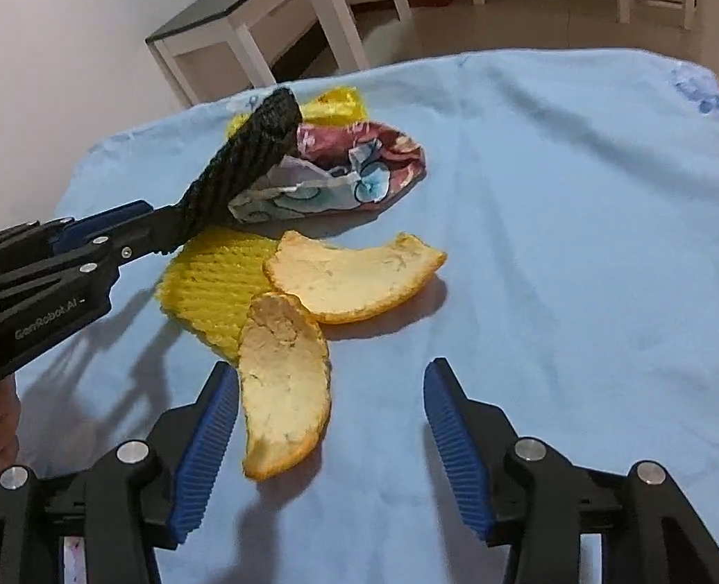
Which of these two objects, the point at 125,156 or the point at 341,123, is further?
the point at 125,156

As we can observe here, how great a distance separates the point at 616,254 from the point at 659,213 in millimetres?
31

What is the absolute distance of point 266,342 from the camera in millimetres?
169

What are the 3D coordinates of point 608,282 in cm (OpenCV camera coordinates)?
(9.7, -0.2, 14.6)

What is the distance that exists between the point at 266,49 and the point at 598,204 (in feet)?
4.519

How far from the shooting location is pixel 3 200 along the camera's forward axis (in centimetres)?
64.5

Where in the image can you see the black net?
(247, 158)

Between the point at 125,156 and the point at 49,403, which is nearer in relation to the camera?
the point at 49,403

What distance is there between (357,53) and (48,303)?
701 millimetres

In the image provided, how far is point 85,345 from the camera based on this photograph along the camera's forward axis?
224mm

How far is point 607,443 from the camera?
0.117 metres

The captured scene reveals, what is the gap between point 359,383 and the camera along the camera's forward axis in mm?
161

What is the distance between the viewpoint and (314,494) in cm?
14.1

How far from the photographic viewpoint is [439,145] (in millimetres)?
216

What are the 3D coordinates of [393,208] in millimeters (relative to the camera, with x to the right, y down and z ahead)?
(17, -40, 204)

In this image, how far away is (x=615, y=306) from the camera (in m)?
0.140

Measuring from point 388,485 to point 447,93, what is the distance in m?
0.208

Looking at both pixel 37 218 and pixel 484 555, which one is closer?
pixel 484 555
